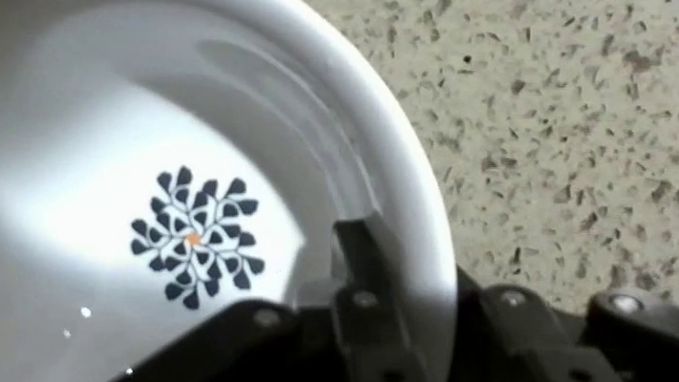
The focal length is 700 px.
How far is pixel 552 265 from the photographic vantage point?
0.209 meters

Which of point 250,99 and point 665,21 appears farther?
point 665,21

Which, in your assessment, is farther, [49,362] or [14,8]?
[49,362]

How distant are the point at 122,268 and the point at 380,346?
110 mm

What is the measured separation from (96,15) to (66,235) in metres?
0.068

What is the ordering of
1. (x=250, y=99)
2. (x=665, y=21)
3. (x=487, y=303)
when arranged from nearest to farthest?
(x=487, y=303) < (x=250, y=99) < (x=665, y=21)

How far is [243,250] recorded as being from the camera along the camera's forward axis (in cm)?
19.2

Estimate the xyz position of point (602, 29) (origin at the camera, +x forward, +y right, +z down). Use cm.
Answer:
(19.3, 6.8, -4.2)

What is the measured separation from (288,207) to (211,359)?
0.277 feet

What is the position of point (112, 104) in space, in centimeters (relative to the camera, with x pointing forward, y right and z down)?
(17.5, -5.8, -2.2)

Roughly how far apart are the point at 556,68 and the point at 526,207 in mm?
39

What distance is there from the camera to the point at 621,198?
0.665ft

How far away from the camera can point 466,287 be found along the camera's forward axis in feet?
0.463

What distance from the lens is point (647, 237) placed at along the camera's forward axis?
0.671ft

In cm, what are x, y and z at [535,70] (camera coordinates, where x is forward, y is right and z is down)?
(19.7, 5.2, -3.3)

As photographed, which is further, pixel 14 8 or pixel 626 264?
pixel 626 264

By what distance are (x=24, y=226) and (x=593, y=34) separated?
16.1 cm

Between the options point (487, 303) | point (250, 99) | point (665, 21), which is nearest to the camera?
point (487, 303)

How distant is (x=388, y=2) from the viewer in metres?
0.195

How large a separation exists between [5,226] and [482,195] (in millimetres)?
133

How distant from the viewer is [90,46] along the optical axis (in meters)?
0.159

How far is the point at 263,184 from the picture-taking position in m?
0.187

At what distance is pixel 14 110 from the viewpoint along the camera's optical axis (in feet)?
0.548
